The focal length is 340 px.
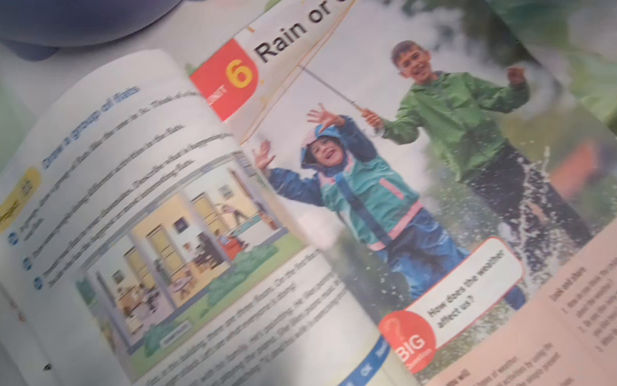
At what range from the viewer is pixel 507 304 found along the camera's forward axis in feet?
0.620

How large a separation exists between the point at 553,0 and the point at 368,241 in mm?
181

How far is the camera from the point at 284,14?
0.214 meters

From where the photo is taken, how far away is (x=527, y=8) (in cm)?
22.8

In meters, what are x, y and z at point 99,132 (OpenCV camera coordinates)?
(-0.111, -0.030, 0.167)

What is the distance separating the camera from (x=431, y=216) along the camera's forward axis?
0.195m

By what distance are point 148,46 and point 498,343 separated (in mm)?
252

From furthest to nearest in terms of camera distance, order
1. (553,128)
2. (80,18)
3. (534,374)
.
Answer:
(553,128), (534,374), (80,18)

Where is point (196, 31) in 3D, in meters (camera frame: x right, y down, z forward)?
(-0.071, -0.094, 0.207)

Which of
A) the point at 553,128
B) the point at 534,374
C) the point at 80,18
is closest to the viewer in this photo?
the point at 80,18

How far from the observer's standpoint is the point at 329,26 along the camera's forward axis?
0.214 m

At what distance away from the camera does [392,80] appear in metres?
0.209

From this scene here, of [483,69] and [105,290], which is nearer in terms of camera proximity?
[105,290]

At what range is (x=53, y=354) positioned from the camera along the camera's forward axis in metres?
0.163

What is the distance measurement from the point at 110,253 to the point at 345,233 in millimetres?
122

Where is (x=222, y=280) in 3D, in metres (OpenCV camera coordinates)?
(-0.042, 0.039, 0.155)

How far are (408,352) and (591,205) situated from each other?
4.95 inches

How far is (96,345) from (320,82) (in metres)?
0.184

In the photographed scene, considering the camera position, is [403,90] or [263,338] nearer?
[263,338]

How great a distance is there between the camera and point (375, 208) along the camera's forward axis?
0.193 m

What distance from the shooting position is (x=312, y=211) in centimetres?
18.9

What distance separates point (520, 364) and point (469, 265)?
0.052m

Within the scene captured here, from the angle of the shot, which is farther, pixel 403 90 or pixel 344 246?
pixel 403 90
